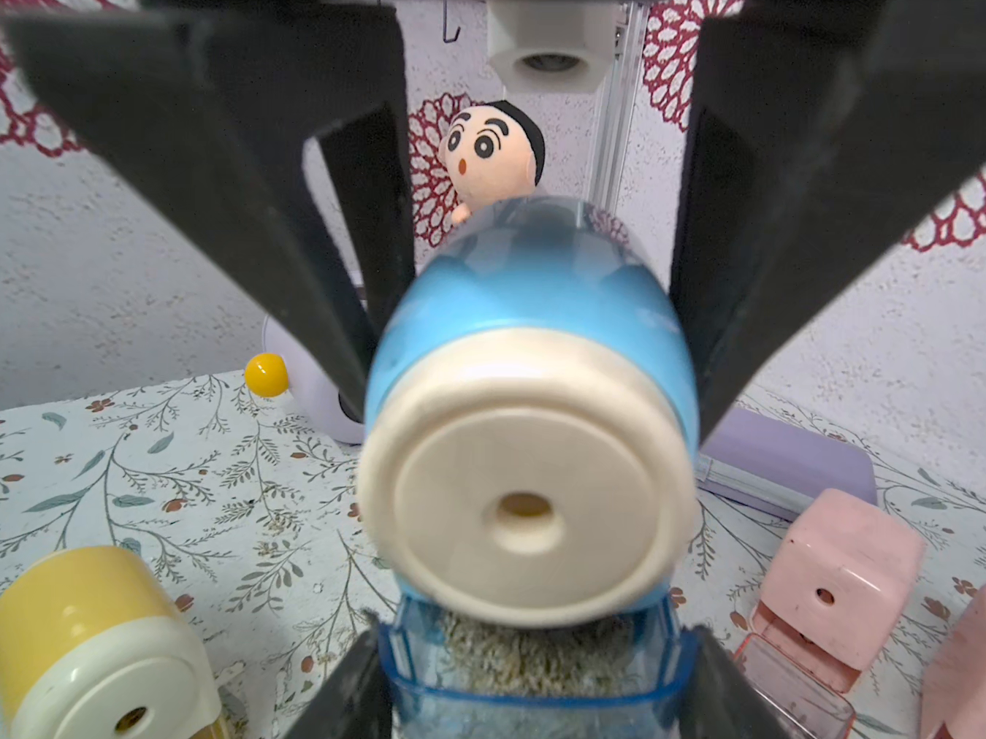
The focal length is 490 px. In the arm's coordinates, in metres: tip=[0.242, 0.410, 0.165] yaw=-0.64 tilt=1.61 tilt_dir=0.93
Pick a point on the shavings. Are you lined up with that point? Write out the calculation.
Shavings: pixel (523, 653)
Where the gripper would land, going straight down: (539, 663)
Offset right in the image ≈ -0.003 m
Offset up in the image ≈ -0.007 m, ignoring height (the point only appears above the landing spot because of the viewpoint)
Image right, in the arm's axes = (cos(yaw), sin(yaw)) = (cos(-0.64), sin(-0.64)) = (0.802, -0.597)
Image up, in the arm's axes = (-sin(yaw), cos(yaw)) = (0.597, 0.802)
Move = offset right × image right + offset up × image up = -0.003 × (0.802, -0.597) + (-0.007) × (0.597, 0.802) = (-0.007, -0.004) m
Goal = tip + move = (0.242, 0.410) + (-0.007, -0.004) = (0.235, 0.406) m
Distance to move = √((-0.007)² + (-0.004)²) = 0.008 m
Lined up (within 0.02 m)? 0.008 < 0.02, so yes
